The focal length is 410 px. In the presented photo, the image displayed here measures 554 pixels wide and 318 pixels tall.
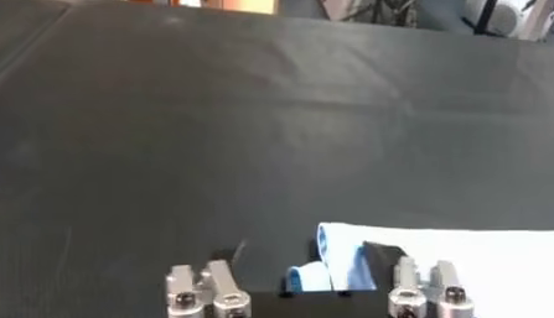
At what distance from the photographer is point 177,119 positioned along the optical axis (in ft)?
1.067

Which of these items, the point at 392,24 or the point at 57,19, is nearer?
the point at 57,19

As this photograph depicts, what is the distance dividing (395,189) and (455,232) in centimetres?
5.1

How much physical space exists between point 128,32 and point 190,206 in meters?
0.256

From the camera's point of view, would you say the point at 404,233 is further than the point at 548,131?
No

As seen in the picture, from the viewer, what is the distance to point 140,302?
8.22 inches

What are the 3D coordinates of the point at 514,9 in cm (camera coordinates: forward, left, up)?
(244.2, -147.2, 92.6)

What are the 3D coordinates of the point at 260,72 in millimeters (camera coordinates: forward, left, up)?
(392, 15, 83)

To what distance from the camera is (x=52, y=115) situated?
1.037 feet

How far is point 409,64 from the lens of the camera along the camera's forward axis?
0.431 metres

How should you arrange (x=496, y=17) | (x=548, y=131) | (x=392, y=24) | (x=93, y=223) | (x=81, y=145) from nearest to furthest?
(x=93, y=223) → (x=81, y=145) → (x=548, y=131) → (x=392, y=24) → (x=496, y=17)

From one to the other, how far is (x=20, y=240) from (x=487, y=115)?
1.235 ft

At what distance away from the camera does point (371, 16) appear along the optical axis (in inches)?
90.86

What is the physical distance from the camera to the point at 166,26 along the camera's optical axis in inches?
17.65

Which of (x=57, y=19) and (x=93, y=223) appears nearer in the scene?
(x=93, y=223)

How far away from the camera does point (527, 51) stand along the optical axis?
0.488 m

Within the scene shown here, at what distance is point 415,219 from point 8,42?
401mm

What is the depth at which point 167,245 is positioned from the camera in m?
0.236

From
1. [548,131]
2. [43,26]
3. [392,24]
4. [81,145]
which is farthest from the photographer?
[392,24]

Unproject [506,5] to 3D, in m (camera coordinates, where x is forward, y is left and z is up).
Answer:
(2.461, -1.428, 0.955)

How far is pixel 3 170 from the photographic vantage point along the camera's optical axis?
270 mm

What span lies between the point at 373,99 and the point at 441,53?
14.9cm

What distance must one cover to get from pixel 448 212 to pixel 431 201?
13mm
